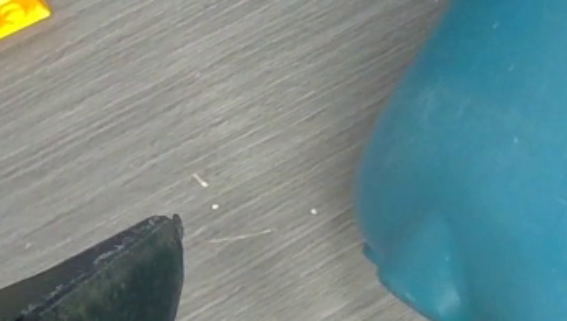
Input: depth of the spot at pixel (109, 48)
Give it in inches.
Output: Roughly 17.5 inches.
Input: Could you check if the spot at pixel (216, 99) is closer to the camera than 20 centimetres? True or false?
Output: False.
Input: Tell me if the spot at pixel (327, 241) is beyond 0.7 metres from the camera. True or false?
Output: False.
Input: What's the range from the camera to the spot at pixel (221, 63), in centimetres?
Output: Roughly 43.3 centimetres.
